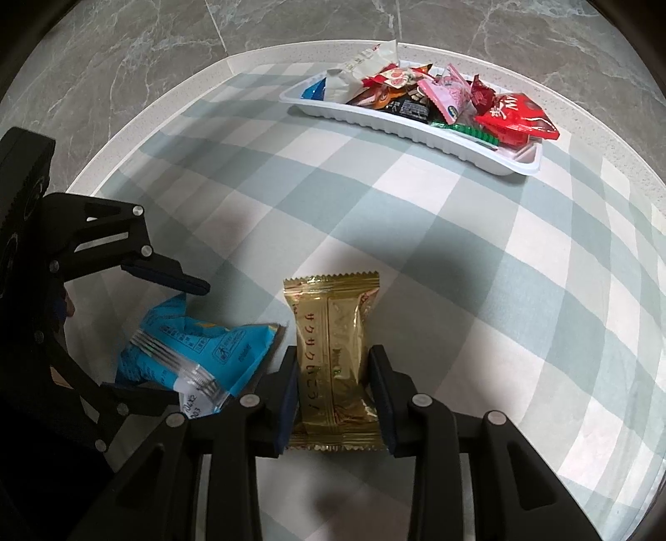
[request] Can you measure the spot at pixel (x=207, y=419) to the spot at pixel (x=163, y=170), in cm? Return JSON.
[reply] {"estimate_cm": 33.1}
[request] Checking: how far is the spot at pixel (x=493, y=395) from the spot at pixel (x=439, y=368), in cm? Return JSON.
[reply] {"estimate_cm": 3.4}
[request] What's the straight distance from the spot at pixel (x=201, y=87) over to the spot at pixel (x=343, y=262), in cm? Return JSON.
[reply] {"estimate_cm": 59.8}
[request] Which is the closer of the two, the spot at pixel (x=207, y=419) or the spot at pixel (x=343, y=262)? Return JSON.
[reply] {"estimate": "spot at pixel (x=207, y=419)"}
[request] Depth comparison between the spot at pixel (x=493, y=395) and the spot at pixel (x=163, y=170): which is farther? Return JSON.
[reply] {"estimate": "spot at pixel (x=163, y=170)"}
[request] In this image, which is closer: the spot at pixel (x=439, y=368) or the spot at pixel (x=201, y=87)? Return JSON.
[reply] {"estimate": "spot at pixel (x=439, y=368)"}
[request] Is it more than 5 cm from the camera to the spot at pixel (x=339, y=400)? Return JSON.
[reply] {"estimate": true}
